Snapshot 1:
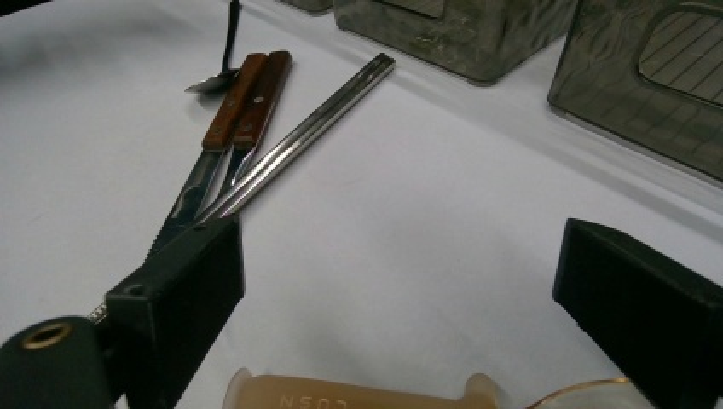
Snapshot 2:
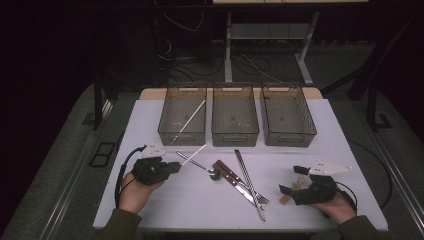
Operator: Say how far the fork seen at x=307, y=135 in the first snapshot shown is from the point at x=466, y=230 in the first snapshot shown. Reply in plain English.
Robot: Measured point to point, the fork seen at x=307, y=135 in the first snapshot shown and the point at x=466, y=230 in the first snapshot shown are 102 millimetres apart.
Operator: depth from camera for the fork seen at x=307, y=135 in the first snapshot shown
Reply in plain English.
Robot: Relative to the camera, the fork seen at x=307, y=135 in the first snapshot shown sits at a depth of 207 millimetres.
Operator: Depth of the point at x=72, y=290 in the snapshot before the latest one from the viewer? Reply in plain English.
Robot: The point at x=72, y=290 in the snapshot before the latest one has a depth from the camera of 162 millimetres.
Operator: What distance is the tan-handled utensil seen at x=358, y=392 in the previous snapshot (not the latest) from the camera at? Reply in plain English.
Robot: Measured from the camera, the tan-handled utensil seen at x=358, y=392 in the previous snapshot (not the latest) is 108 millimetres away.
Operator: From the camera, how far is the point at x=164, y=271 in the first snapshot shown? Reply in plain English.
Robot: Relative to the camera, the point at x=164, y=271 in the first snapshot shown sits at a depth of 63 millimetres.
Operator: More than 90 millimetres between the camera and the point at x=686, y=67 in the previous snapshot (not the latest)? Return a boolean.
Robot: True
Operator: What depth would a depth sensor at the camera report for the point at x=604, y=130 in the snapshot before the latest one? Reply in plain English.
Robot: The point at x=604, y=130 in the snapshot before the latest one has a depth from the camera of 186 millimetres.
